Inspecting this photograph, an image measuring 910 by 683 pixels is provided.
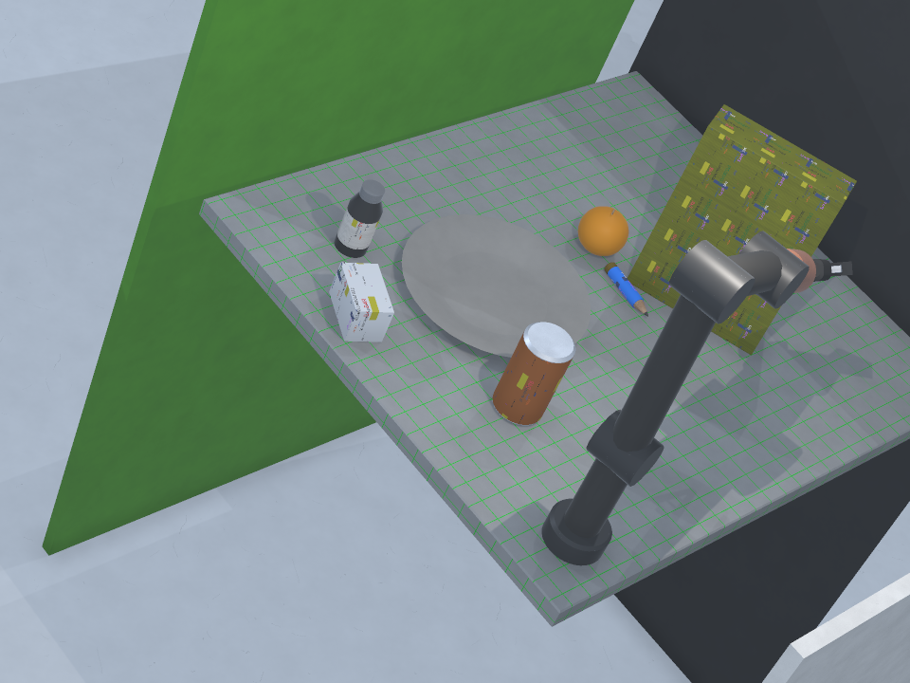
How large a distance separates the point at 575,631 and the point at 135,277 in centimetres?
106.4

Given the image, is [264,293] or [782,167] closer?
[782,167]

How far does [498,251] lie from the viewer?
275.1cm

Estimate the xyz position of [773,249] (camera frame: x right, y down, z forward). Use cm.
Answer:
(34.5, -10.0, 226.2)

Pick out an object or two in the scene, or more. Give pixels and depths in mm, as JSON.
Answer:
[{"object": "bottle", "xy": [360, 220], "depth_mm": 2615}, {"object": "plate", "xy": [492, 282], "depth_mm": 2708}]

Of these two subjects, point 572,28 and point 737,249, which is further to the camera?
point 572,28

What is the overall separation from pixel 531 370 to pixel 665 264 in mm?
363

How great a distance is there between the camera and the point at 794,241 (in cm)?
265.3

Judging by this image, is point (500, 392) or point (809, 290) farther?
point (809, 290)

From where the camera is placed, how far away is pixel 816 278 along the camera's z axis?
7.903 ft

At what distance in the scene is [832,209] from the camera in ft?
8.542

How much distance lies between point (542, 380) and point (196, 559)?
1.007 metres

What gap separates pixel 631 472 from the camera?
90.47 inches

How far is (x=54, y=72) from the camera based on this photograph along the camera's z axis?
13.132ft

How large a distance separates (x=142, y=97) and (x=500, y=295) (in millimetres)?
1551

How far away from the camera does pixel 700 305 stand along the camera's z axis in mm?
2106

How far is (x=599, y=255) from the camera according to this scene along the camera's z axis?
280.6 cm

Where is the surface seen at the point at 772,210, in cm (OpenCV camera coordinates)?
(40.1, -16.6, 264.3)
